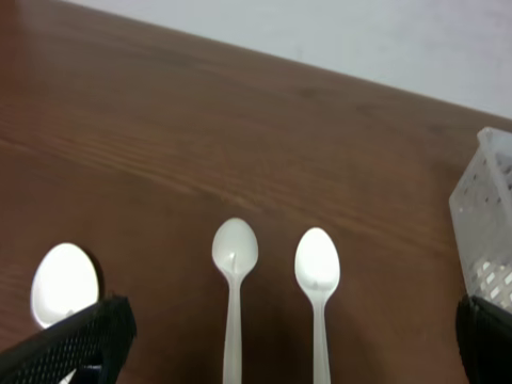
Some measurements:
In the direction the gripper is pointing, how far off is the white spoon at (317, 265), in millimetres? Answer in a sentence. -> In the gripper's forward direction, the gap from the tips to the white spoon at (317, 265) measures 155 millimetres.
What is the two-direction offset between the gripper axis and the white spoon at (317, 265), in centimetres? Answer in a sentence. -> In gripper coordinates, pointing the fingers straight at the white spoon at (317, 265) calls for a shift of 2 centimetres to the right and 10 centimetres down.
